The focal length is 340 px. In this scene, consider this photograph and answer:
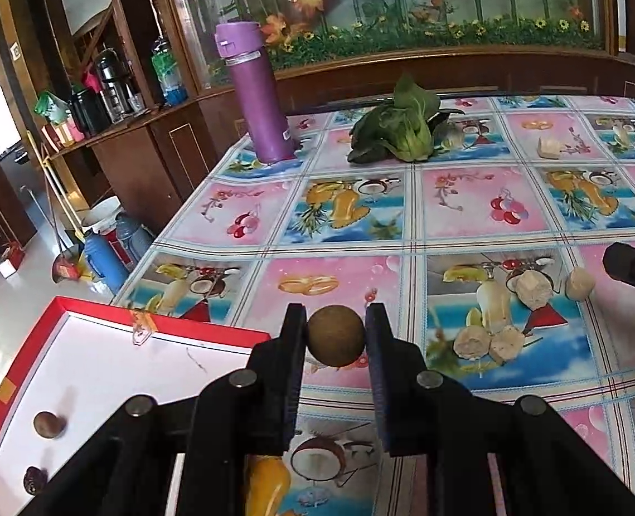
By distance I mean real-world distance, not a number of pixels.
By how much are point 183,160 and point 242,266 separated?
127.0 cm

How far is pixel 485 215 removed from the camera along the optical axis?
0.307 m

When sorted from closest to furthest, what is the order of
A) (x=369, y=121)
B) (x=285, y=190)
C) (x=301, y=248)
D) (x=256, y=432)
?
(x=256, y=432) → (x=301, y=248) → (x=369, y=121) → (x=285, y=190)

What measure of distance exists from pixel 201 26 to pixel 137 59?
33.1 cm

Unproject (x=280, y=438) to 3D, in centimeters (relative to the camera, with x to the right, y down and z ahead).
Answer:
(-0.9, 4.2, 7.1)

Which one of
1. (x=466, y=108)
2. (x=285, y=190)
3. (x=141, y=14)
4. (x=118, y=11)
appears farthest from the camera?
(x=141, y=14)

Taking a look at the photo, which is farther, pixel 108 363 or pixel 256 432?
pixel 108 363

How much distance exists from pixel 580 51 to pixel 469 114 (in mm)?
1031

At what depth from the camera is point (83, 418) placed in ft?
0.699

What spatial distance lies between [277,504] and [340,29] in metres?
1.392

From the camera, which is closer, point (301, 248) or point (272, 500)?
point (272, 500)

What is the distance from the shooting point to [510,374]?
0.190m

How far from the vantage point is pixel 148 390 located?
0.233 m

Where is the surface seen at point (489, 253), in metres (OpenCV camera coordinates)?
(0.147, -0.002, 0.270)

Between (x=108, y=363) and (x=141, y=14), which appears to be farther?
(x=141, y=14)

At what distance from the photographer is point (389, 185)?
384 millimetres

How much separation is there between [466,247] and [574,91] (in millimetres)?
1289

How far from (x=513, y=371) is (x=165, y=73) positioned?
1512mm

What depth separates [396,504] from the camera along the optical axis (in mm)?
151

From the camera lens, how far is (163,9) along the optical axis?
103.8 centimetres

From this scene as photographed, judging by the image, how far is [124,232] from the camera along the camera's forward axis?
1450 mm

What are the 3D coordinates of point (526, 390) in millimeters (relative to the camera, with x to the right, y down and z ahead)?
(130, 88, 177)

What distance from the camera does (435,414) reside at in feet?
0.228
